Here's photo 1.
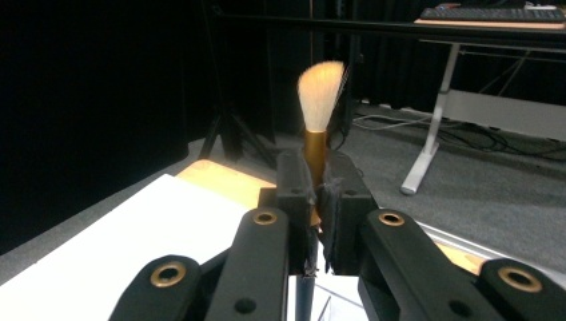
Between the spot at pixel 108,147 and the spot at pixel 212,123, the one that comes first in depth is the spot at pixel 108,147.
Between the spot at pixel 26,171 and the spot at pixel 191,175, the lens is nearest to the spot at pixel 191,175.
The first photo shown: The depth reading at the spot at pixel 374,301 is 0.07 m.
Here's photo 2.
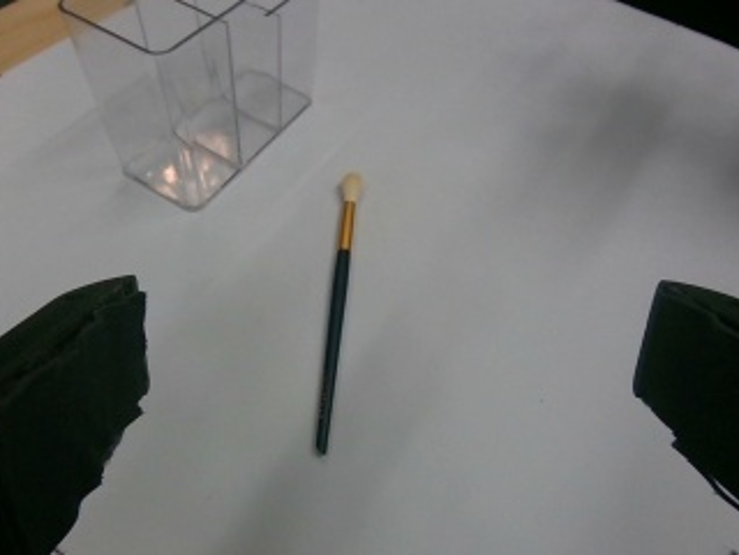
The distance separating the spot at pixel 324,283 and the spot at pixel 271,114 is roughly 0.11 m.
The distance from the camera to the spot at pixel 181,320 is 0.25 m.
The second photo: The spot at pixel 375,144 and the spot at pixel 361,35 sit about 0.12 m from each other.
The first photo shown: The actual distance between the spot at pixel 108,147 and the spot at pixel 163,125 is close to 0.26 m.
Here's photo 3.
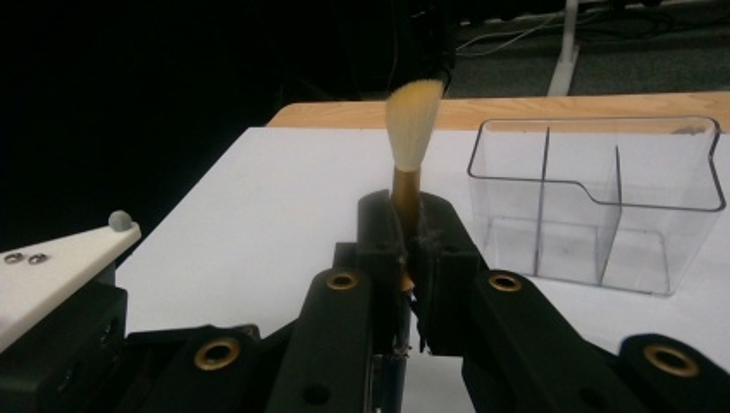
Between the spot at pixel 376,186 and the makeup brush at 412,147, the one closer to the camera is the makeup brush at 412,147.
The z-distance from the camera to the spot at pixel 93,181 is 0.98 m.
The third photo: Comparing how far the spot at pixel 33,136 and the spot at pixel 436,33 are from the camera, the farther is the spot at pixel 436,33.
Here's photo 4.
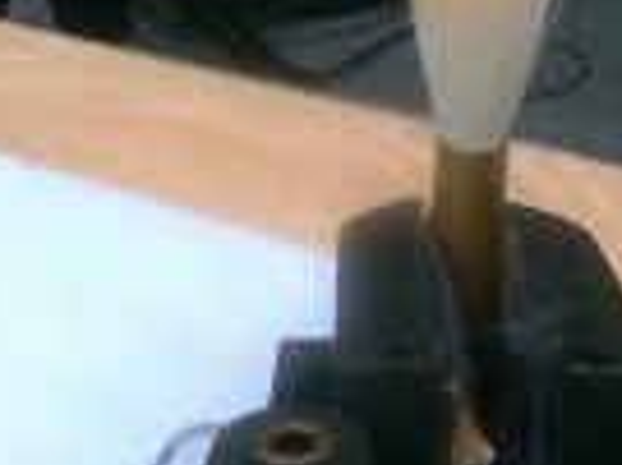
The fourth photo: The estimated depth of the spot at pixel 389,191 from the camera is 0.38 m.
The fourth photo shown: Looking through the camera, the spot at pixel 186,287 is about 0.34 m away.
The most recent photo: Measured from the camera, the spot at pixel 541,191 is 0.37 m away.
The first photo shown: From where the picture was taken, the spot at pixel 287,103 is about 1.48 m away.
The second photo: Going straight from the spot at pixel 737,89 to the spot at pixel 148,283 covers 0.47 m.
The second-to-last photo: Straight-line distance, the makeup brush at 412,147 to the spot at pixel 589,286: 0.25 m.
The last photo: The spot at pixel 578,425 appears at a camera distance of 0.07 m.
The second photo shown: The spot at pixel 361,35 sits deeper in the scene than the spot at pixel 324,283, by 0.13 m.
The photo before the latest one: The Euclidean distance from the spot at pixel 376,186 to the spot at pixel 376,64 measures 1.20 m.
